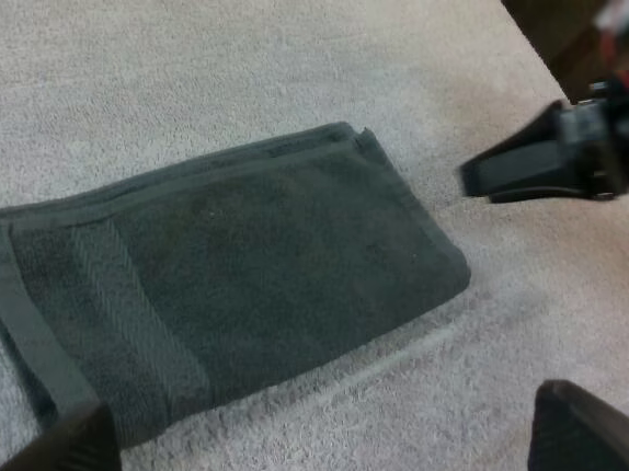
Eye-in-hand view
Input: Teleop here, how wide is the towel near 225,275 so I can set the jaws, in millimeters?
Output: 148 millimeters
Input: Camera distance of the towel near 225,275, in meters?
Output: 0.385 meters
